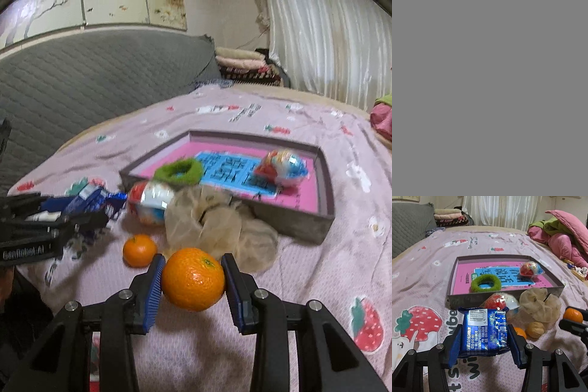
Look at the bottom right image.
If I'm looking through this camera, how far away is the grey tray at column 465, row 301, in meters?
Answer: 0.196 meters
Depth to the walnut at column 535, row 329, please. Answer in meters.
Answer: 0.160 meters
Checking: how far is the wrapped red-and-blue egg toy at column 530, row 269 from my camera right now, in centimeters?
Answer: 27.1 centimeters
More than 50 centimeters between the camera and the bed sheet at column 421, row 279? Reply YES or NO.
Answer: NO
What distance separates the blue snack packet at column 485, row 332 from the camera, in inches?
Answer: 4.0 inches
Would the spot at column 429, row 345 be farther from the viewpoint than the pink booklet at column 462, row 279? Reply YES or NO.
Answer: NO
